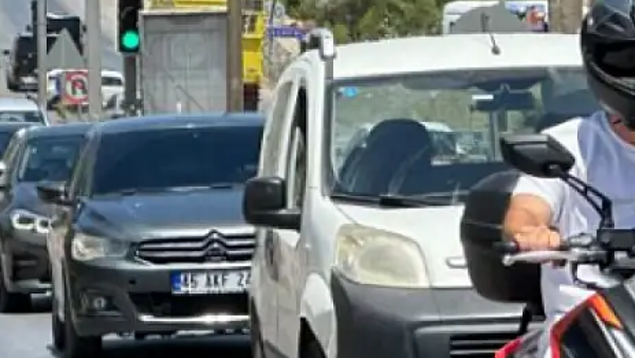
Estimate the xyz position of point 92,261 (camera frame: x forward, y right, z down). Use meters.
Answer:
(19.10, -1.47, 0.54)

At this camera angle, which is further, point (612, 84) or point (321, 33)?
point (321, 33)

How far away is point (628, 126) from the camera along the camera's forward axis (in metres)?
6.83

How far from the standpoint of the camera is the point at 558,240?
6.59 m

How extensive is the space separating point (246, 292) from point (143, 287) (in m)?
0.67

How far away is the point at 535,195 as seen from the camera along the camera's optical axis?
684 cm

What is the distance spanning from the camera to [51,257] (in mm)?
21106

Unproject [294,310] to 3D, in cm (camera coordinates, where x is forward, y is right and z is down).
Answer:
(1267, -10, 57)

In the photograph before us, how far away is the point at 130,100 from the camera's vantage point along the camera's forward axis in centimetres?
4214

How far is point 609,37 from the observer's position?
6665 mm

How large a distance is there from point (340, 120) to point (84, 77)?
148 ft

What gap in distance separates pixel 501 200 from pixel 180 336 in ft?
48.1

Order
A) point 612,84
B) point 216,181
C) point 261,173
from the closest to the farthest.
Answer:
1. point 612,84
2. point 261,173
3. point 216,181

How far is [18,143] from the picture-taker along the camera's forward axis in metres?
27.2

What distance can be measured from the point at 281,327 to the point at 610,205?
641 cm

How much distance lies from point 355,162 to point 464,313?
1.36 m

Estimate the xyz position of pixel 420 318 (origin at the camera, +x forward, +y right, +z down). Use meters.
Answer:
(11.63, 0.41, 0.56)

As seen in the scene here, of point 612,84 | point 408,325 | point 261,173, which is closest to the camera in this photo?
point 612,84

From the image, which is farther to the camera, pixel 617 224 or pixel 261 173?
pixel 261 173

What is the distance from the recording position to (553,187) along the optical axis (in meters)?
6.91

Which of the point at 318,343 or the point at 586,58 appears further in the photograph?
the point at 318,343

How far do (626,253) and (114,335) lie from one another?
14.3m

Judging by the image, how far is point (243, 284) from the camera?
18923 mm
